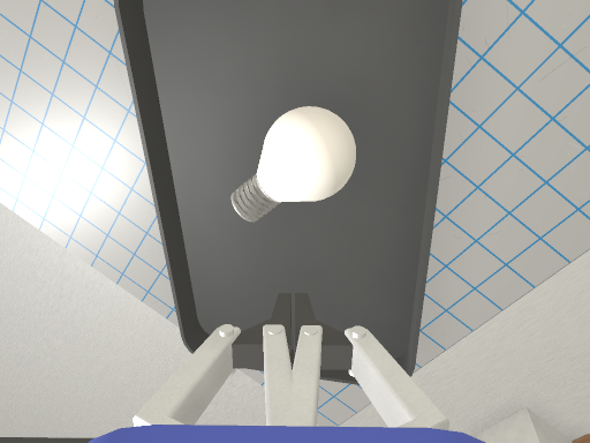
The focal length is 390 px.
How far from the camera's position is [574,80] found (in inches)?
8.75

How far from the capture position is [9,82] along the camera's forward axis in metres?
0.301

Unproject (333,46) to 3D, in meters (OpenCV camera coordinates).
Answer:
(0.024, -0.107, 0.239)

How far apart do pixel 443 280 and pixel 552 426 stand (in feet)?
4.166

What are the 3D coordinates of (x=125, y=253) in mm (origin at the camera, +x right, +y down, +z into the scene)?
(-153, 29, 350)

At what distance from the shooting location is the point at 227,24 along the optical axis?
0.247 m

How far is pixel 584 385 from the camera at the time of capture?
1108 millimetres

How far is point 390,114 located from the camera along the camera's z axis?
24.9 cm

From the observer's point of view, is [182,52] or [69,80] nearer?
[182,52]

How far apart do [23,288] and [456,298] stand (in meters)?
1.627

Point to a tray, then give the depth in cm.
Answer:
(222, 121), 27.4 cm

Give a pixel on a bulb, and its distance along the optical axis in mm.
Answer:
(299, 162), 214 mm

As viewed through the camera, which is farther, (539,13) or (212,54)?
(212,54)

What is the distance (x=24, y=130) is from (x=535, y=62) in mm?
371

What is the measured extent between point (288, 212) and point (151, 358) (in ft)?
4.534

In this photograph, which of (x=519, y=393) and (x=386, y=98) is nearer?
(x=386, y=98)

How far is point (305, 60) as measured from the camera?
24.6 cm

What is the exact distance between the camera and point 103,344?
4.867 feet

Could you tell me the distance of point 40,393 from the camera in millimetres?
1717
